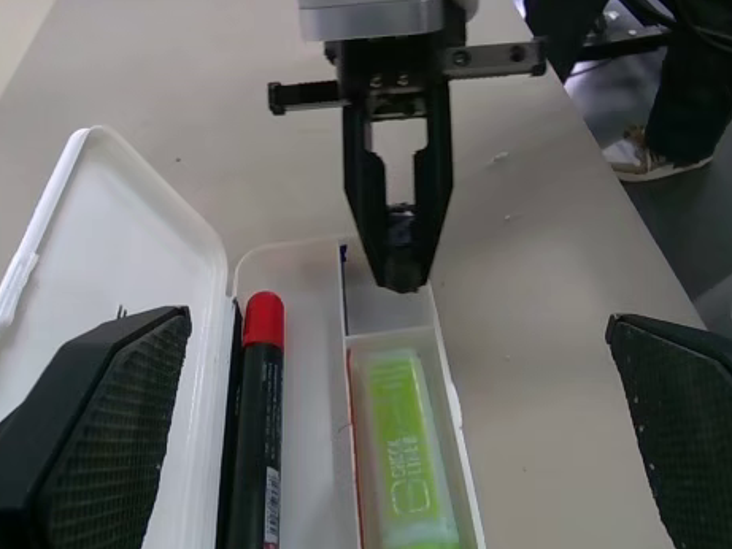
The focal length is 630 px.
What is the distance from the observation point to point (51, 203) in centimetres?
18.6

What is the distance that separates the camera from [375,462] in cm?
21.6

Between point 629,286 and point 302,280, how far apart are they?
0.140 meters

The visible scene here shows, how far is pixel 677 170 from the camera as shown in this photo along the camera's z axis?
1.356 metres

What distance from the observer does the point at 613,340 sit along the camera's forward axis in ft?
0.342

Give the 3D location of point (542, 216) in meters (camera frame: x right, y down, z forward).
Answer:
(0.083, -0.027, 0.299)

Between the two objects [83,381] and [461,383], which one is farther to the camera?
[461,383]

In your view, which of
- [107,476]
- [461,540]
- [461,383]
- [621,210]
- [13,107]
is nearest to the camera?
[107,476]

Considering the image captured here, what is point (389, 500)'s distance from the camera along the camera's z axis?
20.6 centimetres

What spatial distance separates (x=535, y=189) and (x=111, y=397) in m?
0.272

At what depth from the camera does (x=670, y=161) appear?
4.397ft

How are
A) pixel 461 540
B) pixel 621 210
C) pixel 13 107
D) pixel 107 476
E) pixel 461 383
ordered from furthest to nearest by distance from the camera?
pixel 13 107 → pixel 621 210 → pixel 461 383 → pixel 461 540 → pixel 107 476

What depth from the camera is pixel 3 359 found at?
154mm

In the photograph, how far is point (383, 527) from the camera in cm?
20.1

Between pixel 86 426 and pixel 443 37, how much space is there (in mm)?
177

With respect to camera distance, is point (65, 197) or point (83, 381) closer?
point (83, 381)

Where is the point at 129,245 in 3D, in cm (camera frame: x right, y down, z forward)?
(-8.5, -1.1, 22.3)

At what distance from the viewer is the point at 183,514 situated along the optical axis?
190 mm

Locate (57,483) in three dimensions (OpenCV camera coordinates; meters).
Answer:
(-0.030, 0.020, 0.059)

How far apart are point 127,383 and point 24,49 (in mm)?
523

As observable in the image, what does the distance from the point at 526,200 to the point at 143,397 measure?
0.840ft

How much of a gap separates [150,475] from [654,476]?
2.75 inches
